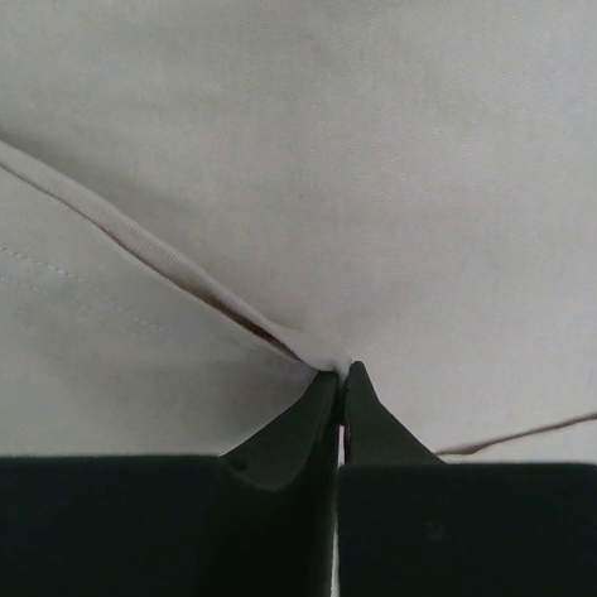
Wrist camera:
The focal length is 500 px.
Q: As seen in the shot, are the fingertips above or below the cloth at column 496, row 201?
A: In the shot, the fingertips are below the cloth at column 496, row 201.
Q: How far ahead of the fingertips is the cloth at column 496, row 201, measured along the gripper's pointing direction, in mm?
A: About 63 millimetres, forward only.
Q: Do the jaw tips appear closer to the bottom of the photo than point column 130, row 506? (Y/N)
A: N.
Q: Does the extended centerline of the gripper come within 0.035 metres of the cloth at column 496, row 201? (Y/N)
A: N
